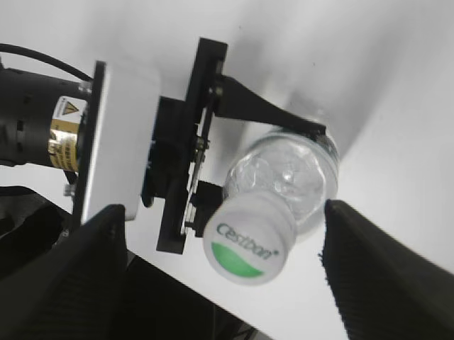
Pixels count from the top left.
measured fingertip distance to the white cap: 1 centimetre
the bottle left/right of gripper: right
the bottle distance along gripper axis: 6 centimetres
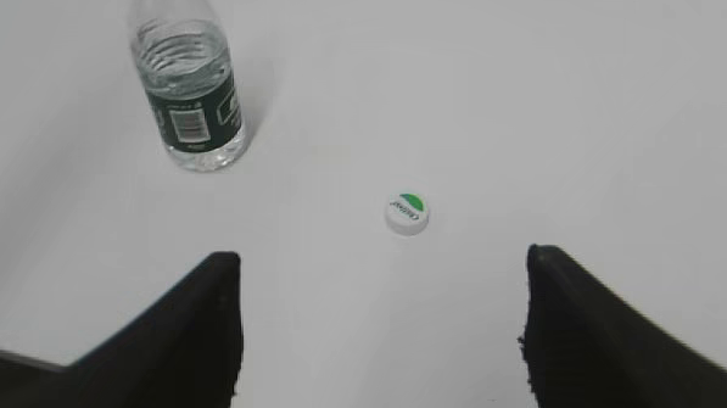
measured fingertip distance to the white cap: 29 centimetres
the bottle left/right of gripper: left
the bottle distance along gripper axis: 26 centimetres
